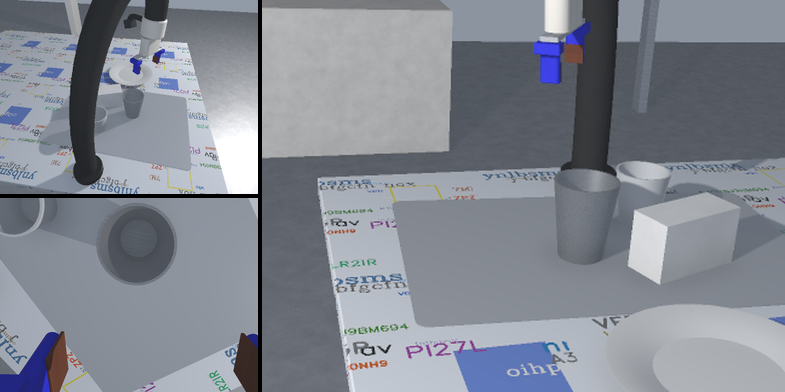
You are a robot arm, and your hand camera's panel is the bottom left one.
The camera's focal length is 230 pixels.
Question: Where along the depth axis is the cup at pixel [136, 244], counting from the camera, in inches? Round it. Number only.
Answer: 13

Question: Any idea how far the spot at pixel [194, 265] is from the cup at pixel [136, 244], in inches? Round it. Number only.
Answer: 4

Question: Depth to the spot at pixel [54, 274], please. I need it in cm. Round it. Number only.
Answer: 36

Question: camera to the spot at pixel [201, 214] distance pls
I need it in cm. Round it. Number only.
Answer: 32

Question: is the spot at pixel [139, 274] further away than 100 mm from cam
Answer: yes

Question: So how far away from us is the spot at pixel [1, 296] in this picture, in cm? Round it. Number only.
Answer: 38

